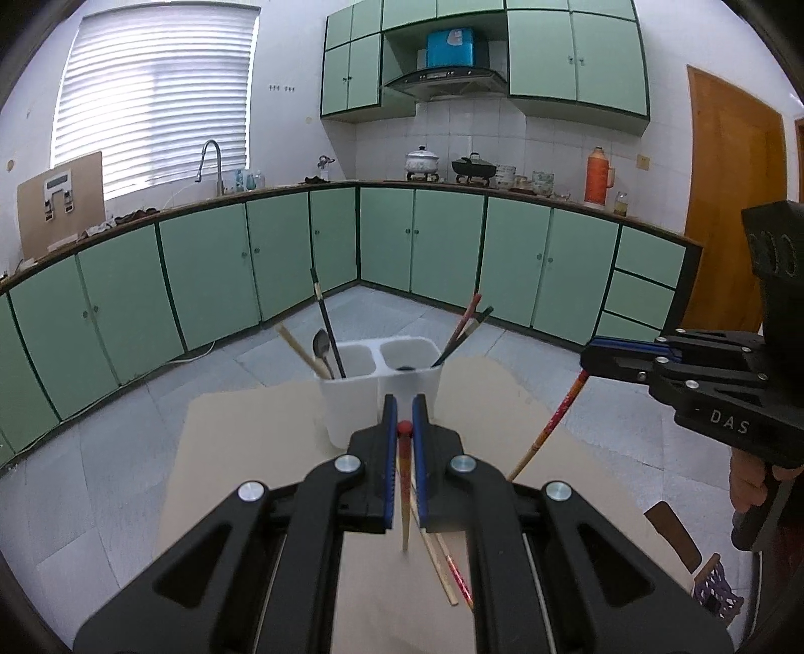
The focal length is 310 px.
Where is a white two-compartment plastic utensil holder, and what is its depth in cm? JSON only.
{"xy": [352, 403], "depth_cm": 33.8}
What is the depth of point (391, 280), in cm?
211.8
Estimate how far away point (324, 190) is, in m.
1.746
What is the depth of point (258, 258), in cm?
150.3
